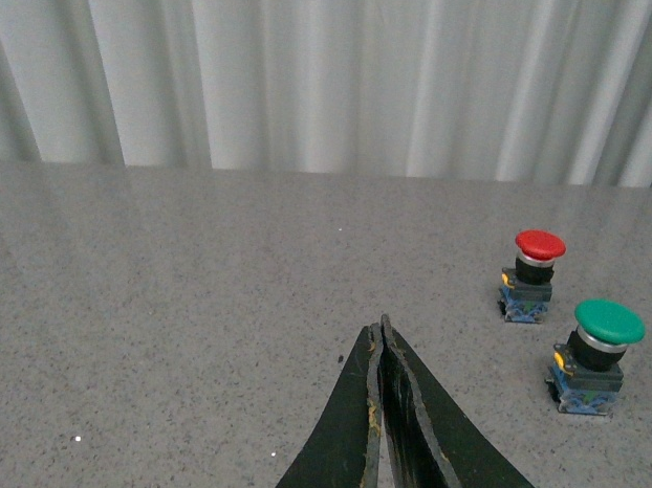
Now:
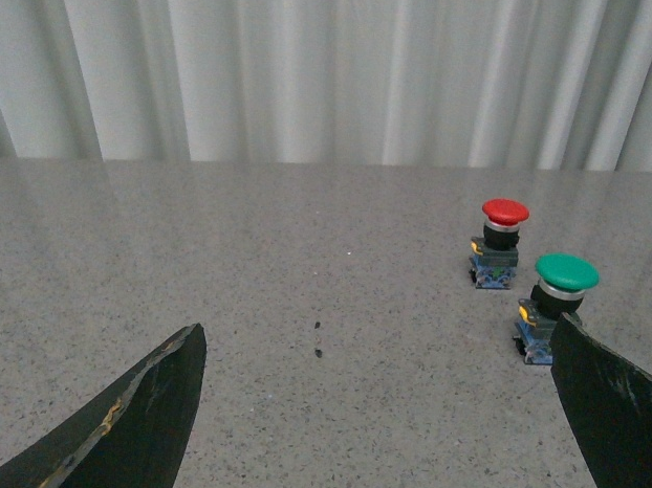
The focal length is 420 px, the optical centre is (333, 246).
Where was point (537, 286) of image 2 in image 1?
[574, 332]
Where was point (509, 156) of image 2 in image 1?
[539, 169]
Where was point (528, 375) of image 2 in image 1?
[562, 425]
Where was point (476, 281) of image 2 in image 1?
[505, 314]
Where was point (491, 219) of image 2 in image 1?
[524, 252]
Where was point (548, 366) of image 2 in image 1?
[584, 415]
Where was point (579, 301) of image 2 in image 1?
[620, 353]
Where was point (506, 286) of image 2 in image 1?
[537, 320]
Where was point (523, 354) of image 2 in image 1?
[557, 401]
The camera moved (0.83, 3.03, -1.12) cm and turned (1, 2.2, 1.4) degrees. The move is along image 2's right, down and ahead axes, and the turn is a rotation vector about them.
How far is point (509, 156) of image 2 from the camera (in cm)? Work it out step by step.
In image 1: (539, 169)
Lens distortion: small
Corrected for the turn = (539, 169) rotated by (-1, -2.2, -1.4) degrees = (517, 173)
Parallax in y = 173 − 156 = 17 px
Pixels from centre = 173 − 246 = -73 px
Depth = (focal length × move down − pixels from centre × move ahead) ÷ parallax = (420 × 3.03 − (-73) × (-1.12)) ÷ 17 = (1272.6 − 81.76) ÷ 17 = 1190.84 ÷ 17 = 70.0 cm
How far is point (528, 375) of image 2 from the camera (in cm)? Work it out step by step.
In image 1: (562, 425)
Lens distortion: small
Corrected for the turn = (562, 425) rotated by (-1, -2.2, -1.4) degrees = (547, 425)
Parallax in y = 425 − 375 = 50 px
Pixels from centre = 425 − 246 = 179 px
Depth = (focal length × move down − pixels from centre × move ahead) ÷ parallax = (420 × 3.03 − 179 × (-1.12)) ÷ 50 = (1272.6 − (-200.48)) ÷ 50 = 1473.08 ÷ 50 = 29.5 cm
